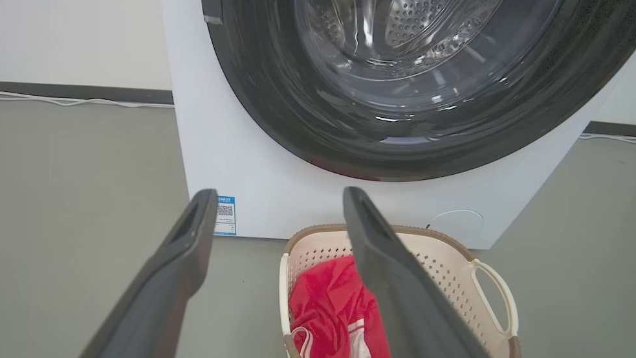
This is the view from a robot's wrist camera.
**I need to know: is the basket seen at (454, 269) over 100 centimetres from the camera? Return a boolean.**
False

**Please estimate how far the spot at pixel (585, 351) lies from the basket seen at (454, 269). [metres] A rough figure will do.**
Looks like 0.34 metres.

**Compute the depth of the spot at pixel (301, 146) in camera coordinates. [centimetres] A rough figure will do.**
Depth: 48 centimetres.

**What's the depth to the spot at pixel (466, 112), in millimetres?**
It's roughly 470 millimetres from the lens.

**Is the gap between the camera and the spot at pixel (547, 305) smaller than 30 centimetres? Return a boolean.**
False

